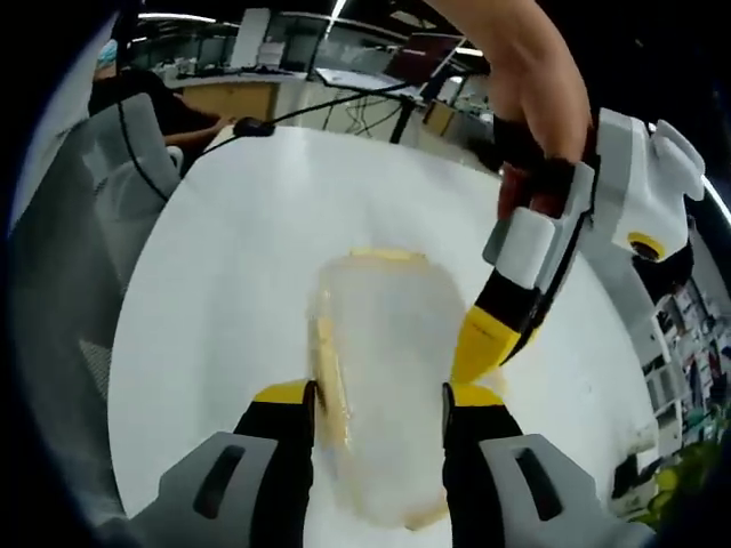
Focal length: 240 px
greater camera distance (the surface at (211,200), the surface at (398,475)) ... The surface at (211,200).
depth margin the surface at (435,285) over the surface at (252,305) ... 0.089m.
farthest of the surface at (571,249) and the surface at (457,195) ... The surface at (457,195).
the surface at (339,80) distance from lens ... 0.460m.
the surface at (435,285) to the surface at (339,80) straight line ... 0.566m.
